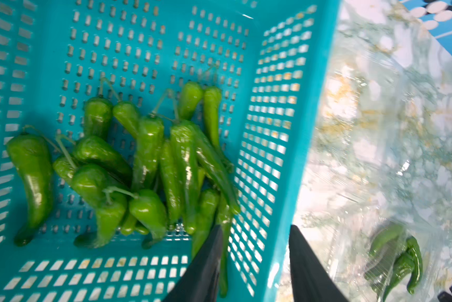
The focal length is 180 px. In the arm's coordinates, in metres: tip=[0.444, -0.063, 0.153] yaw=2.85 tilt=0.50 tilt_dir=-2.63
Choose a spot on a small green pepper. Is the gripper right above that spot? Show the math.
Small green pepper: pixel (209, 196)
Where the gripper would land: (218, 176)
Gap right in the picture ≈ -0.008 m
Gap up in the picture ≈ -0.023 m
Picture right, in the arm's axes = (cos(yaw), sin(yaw)) = (cos(2.85), sin(2.85)) = (-0.958, 0.287)
Picture up, in the arm's axes = (-sin(yaw), cos(yaw)) = (-0.287, -0.958)
Move = gap right · picture right + gap up · picture up = -0.008 · (-0.958, 0.287) + (-0.023) · (-0.287, -0.958) = (0.014, 0.020) m
Goal = tip + move = (0.444, -0.063) + (0.014, 0.020) = (0.458, -0.043) m
Distance to move = √(0.014² + 0.020²) = 0.024 m
Lined up (within 0.02 m)? 0.024 ≥ 0.02, so no
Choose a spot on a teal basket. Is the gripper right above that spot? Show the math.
Teal basket: pixel (145, 37)
Where the gripper would land: (218, 176)
Gap right in the picture ≈ -0.065 m
Gap up in the picture ≈ 0.138 m
Picture right, in the arm's axes = (cos(yaw), sin(yaw)) = (cos(2.85), sin(2.85)) = (-0.958, 0.287)
Picture up, in the arm's axes = (-sin(yaw), cos(yaw)) = (-0.287, -0.958)
Move = gap right · picture right + gap up · picture up = -0.065 · (-0.958, 0.287) + 0.138 · (-0.287, -0.958) = (0.023, -0.151) m
Goal = tip + move = (0.444, -0.063) + (0.023, -0.151) = (0.467, -0.214) m
Distance to move = √(0.023² + (-0.151)²) = 0.153 m
Lined up (within 0.02 m)? 0.153 ≥ 0.02, so no
